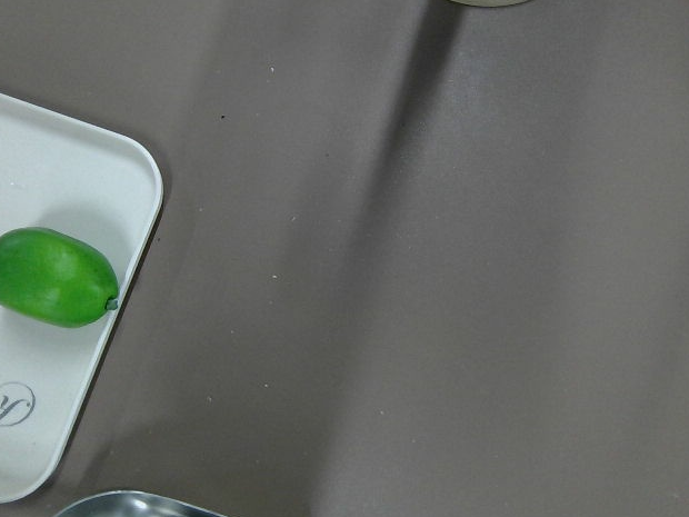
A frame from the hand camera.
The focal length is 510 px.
The depth of point (600, 459) is 29.9 centimetres.
Relative to the camera, point (590, 436) sits at a depth of 30.0 centimetres.
Between point (600, 459) and point (590, 436), the distance is 1.4 centimetres.
Point (356, 239) and point (219, 155) are 10.0 centimetres apart.
From the lens, point (219, 155) is about 31.9 centimetres away.
